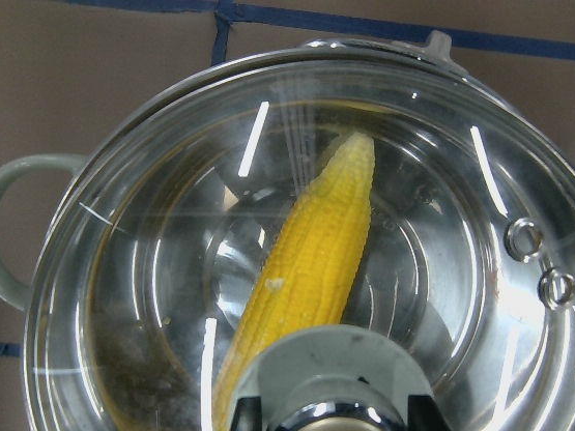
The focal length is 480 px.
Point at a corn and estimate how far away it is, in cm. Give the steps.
Pixel: (302, 289)
Endpoints: (260, 275), (341, 312)
Size in the image = sqrt((341 - 260)**2 + (312 - 275)**2) = 89 px
Real size ~ 4.6 cm
Depth = focal length * real size / size in the image = 480 * 4.6 / 89 = 24.8 cm
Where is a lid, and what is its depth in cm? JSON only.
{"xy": [493, 269], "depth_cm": 24.9}
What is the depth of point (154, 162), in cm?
20.0
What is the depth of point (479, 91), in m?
0.173
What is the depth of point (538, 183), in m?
0.185
